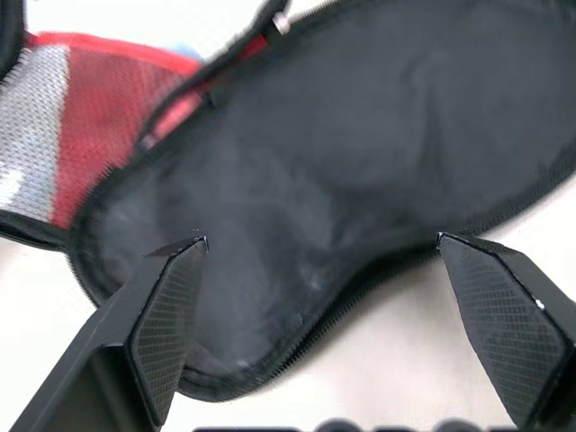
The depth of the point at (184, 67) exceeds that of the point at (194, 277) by 0.128 meters.
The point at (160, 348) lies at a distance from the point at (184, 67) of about 0.198 meters.
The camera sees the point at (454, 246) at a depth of 0.097 meters.
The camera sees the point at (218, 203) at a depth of 0.194 meters.
